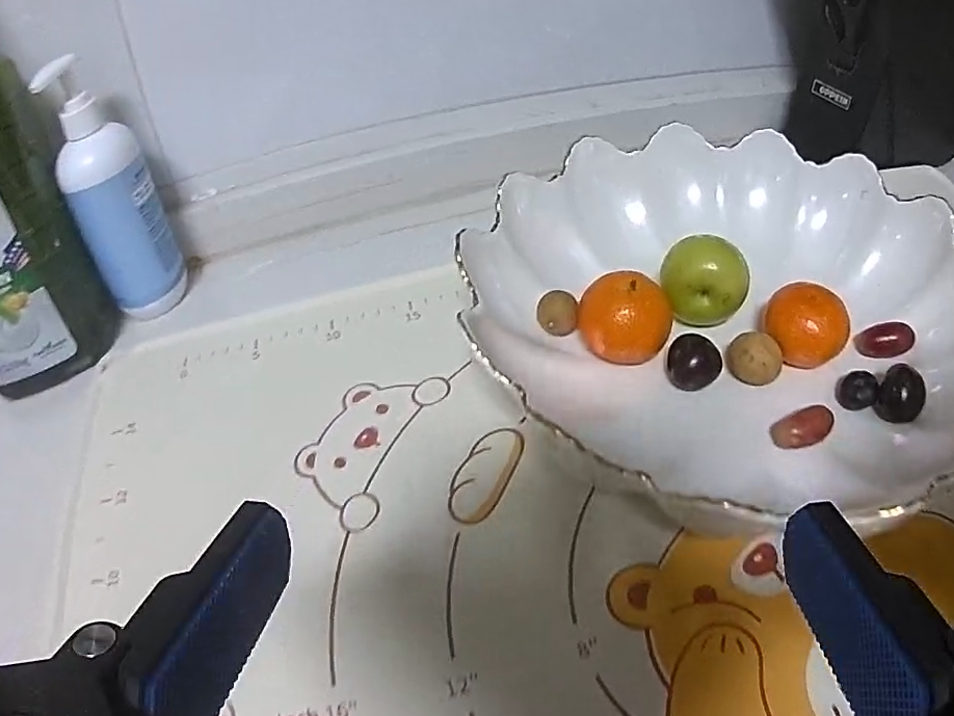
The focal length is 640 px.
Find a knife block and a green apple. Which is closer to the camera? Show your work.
Knife block: pixel (882, 41), depth ~ 38.6 cm
Green apple: pixel (706, 280), depth ~ 31.6 cm
Compare the depths: 31.6 < 38.6
Closer to the camera: green apple
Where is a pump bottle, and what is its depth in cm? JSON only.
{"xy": [113, 207], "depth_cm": 32.4}
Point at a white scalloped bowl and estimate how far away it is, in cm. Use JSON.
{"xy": [908, 290], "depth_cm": 32.8}
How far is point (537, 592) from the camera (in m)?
0.24
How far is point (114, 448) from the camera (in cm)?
30.1
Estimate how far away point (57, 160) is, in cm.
30.3
